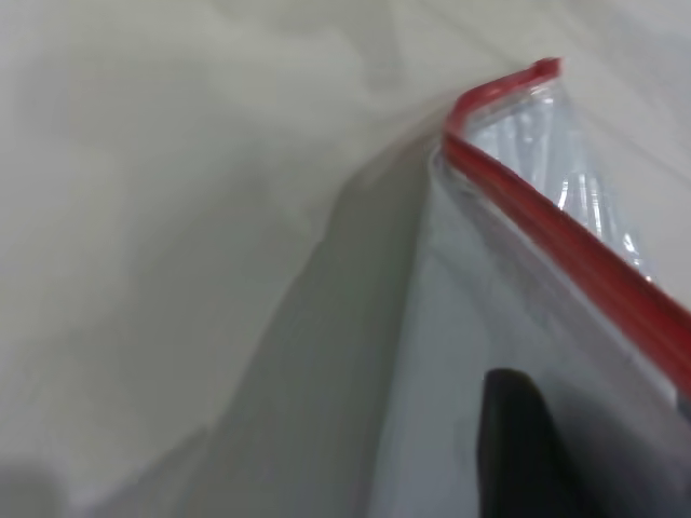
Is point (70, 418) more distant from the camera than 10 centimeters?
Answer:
yes
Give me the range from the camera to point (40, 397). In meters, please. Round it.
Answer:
0.17 meters
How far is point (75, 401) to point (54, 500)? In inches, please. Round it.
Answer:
1 inch
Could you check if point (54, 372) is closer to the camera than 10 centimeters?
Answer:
no
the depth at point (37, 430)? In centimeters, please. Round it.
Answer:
17 centimeters
